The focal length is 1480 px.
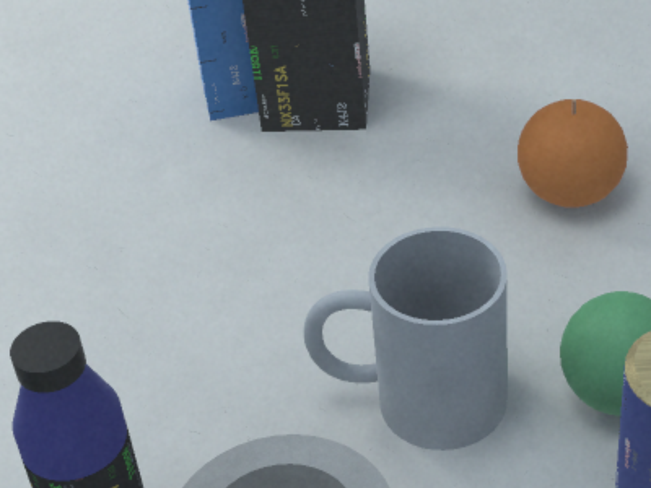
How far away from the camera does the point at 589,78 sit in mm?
1003

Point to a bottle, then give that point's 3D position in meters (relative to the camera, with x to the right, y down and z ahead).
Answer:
[80, 462], at (-0.108, 0.097, 0.669)

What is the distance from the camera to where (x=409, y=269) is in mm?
779

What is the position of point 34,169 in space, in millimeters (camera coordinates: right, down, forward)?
(-188, -49, 980)

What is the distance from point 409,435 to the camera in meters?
0.784

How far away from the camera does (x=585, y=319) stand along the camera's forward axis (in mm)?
762

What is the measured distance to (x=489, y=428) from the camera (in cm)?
78.4

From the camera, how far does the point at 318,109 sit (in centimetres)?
97.3

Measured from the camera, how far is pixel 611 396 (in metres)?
0.753

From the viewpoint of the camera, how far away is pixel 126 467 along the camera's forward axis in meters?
0.694
